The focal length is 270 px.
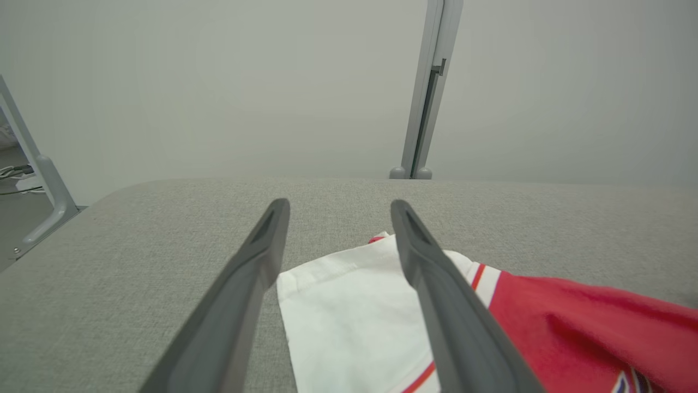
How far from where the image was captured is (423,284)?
0.244ft

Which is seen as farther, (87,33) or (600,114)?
(600,114)

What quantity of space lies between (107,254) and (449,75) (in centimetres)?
64.9

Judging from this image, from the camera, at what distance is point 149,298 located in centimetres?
20.9

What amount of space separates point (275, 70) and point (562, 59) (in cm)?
62.6

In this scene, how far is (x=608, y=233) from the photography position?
0.29 metres

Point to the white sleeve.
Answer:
(349, 317)

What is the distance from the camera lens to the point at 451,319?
0.06 metres

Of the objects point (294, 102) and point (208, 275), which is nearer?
point (208, 275)

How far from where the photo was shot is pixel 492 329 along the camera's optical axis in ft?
0.19

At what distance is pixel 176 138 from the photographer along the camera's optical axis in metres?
0.67

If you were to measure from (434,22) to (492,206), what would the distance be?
0.41m

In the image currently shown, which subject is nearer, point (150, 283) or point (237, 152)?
point (150, 283)

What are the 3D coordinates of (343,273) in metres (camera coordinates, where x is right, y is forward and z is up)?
(-0.003, 0.201, -0.063)

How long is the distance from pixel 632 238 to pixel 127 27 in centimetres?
90.8

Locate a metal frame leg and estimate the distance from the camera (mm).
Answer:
[58, 191], 739 mm

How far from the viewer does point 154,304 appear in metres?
0.20

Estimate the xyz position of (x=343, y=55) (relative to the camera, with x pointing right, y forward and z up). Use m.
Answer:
(-0.008, 0.566, 0.286)

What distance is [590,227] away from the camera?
299mm
